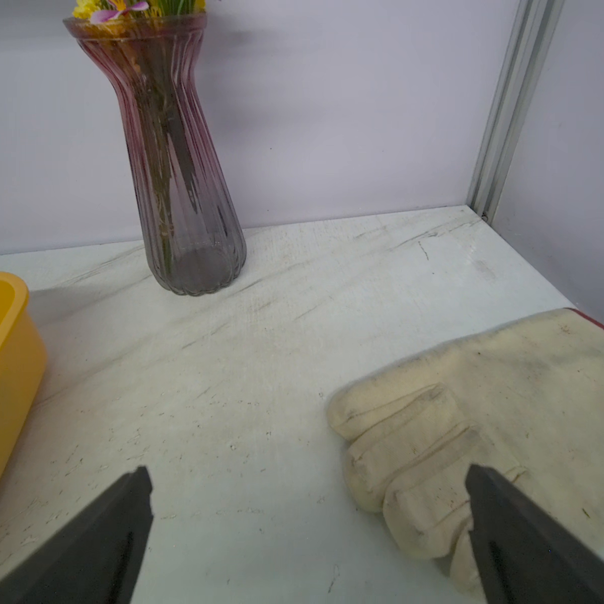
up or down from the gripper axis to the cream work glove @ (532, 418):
down
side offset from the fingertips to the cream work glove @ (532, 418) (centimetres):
right by 15.9
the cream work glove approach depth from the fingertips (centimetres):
11.6
